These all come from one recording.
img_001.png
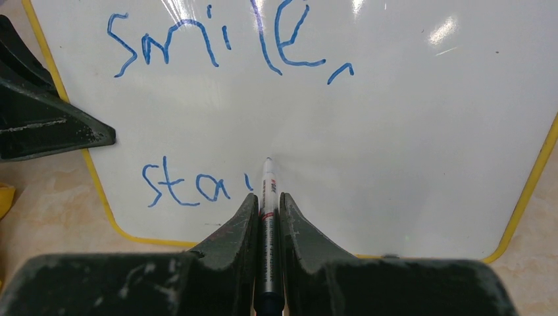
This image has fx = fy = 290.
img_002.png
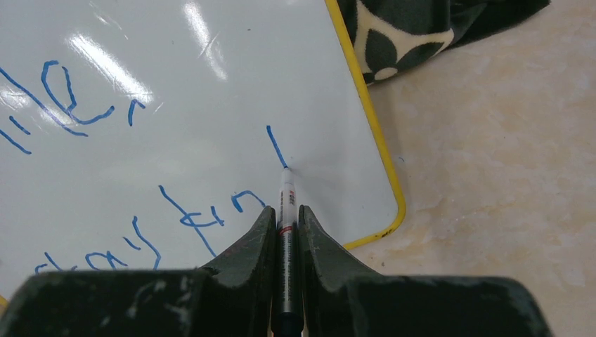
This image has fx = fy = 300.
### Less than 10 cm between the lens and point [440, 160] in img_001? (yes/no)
No

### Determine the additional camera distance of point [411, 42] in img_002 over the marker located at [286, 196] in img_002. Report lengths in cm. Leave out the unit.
13.1

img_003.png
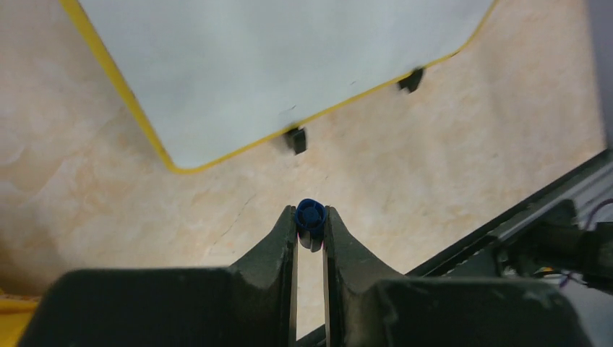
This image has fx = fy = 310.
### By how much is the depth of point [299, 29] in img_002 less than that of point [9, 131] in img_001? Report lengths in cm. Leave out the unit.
3.9

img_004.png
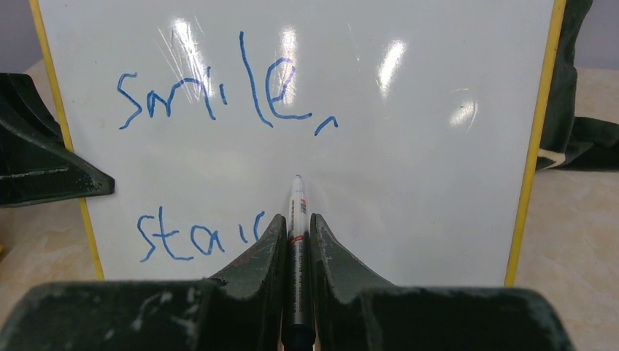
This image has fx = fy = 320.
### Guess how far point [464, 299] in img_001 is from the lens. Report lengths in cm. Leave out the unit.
3.1

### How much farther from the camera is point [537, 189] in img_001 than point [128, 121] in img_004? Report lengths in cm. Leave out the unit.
5.0

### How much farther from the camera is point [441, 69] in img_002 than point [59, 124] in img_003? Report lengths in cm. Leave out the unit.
8.1

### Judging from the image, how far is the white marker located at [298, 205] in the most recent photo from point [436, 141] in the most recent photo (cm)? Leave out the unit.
11.6

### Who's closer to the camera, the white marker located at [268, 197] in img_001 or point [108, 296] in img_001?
point [108, 296] in img_001

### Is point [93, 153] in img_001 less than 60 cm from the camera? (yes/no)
Yes

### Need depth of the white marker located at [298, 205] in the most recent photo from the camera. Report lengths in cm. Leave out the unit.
16.3

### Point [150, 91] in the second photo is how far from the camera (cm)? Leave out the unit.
18.8

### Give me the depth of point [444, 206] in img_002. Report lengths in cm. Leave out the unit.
26.4

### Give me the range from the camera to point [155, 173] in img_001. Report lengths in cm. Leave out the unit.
24.5

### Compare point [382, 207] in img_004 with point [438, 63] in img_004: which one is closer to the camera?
point [438, 63] in img_004

